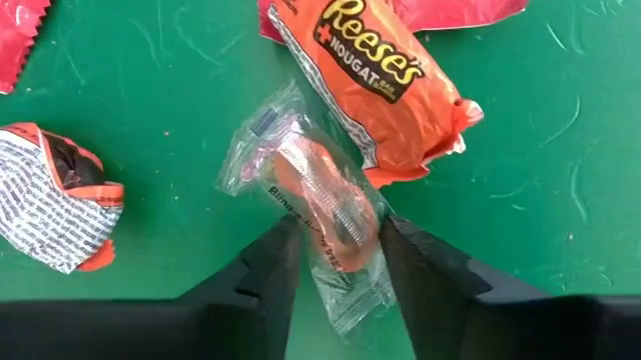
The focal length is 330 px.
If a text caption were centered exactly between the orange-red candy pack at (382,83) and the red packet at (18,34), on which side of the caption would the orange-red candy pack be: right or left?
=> Right.
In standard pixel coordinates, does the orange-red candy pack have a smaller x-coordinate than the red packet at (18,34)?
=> No.
